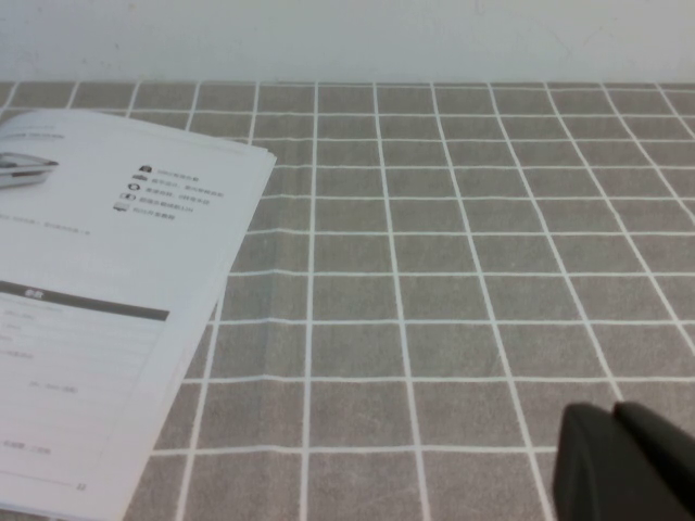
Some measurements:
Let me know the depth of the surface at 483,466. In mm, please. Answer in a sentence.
That's 282 mm.
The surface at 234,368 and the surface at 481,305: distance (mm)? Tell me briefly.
About 137 mm, straight-line.
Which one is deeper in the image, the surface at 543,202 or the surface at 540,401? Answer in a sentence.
The surface at 543,202 is further.
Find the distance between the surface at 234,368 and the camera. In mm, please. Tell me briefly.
315 mm or so.
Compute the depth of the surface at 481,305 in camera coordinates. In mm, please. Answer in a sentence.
I'd estimate 357 mm.
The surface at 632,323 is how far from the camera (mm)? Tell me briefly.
Close to 352 mm.
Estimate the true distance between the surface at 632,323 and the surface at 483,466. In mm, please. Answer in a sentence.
It's about 129 mm.
